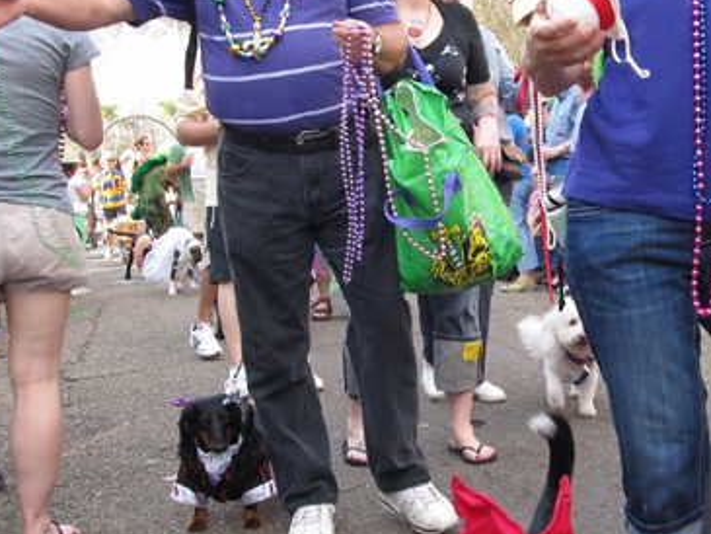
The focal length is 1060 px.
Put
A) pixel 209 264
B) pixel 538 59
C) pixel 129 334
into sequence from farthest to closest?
pixel 129 334 > pixel 209 264 > pixel 538 59

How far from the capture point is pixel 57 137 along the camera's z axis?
3697 millimetres

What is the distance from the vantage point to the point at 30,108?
140 inches

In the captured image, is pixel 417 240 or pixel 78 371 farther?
pixel 78 371

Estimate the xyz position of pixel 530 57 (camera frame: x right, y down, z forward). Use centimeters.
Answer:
(36, -43, 214)

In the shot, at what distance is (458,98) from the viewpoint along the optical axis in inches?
171

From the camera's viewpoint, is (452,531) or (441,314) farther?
(441,314)

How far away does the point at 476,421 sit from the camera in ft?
16.4

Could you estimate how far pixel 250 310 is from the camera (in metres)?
3.50

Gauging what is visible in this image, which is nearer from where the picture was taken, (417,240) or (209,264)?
(417,240)

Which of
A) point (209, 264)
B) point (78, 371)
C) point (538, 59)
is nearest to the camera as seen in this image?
point (538, 59)

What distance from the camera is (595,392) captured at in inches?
207

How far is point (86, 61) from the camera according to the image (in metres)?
3.70

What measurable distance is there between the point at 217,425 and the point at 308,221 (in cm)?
83

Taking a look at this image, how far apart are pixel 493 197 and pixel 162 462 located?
6.75 feet

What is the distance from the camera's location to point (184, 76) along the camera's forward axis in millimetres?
3690

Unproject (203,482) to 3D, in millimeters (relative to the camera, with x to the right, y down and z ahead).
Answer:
(-512, 734, 3745)

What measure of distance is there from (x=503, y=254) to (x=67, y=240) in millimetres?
1422

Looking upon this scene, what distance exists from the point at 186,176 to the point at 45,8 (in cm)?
781

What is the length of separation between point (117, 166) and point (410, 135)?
17364 mm

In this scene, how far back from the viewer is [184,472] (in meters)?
3.79

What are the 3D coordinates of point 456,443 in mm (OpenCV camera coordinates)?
(425, 732, 4423)

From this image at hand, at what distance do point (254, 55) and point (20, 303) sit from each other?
1119 millimetres
